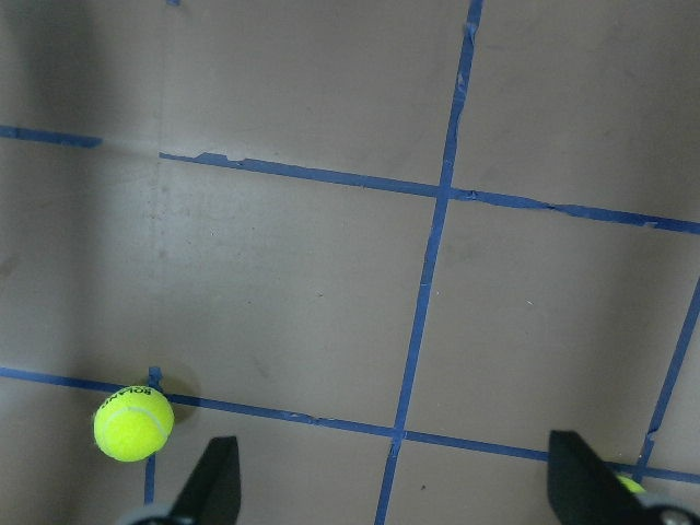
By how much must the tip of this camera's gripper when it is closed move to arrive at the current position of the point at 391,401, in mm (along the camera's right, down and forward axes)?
(23, 78, 330)

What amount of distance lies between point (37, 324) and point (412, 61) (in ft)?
1.405

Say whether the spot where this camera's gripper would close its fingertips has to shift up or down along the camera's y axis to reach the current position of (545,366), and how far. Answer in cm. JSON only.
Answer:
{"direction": "down", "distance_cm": 4.1}

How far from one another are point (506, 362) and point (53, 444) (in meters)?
0.470

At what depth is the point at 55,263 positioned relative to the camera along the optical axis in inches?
18.64

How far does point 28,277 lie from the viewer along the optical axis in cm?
47.9

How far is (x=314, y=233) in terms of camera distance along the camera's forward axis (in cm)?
45.2

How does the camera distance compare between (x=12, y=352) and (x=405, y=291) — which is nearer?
(x=405, y=291)

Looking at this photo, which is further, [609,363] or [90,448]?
[90,448]

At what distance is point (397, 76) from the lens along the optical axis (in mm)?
414

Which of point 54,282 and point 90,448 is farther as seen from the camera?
point 90,448

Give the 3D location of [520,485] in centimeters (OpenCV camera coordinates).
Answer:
(16.3, 22.6, 50.4)

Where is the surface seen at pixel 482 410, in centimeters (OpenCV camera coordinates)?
(12.1, 14.6, 48.6)

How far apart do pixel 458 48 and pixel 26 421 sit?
21.77 inches

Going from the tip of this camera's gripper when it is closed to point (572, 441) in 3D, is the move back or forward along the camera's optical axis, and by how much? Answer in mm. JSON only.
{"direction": "back", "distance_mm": 23}

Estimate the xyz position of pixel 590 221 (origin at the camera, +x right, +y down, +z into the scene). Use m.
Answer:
(0.201, -0.032, 0.435)

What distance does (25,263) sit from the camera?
0.475 meters

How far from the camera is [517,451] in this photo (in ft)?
1.624

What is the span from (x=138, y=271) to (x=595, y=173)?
1.362ft

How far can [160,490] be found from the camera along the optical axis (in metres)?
0.531

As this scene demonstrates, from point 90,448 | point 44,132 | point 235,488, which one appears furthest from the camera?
point 90,448

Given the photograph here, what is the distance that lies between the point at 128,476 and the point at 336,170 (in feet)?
1.274

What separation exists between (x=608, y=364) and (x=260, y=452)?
34.7 centimetres

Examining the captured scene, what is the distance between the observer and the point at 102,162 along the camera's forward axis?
44.7 cm

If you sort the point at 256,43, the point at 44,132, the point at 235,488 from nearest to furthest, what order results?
the point at 235,488, the point at 256,43, the point at 44,132

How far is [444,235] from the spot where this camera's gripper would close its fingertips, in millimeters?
304

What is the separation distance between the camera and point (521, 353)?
0.469 metres
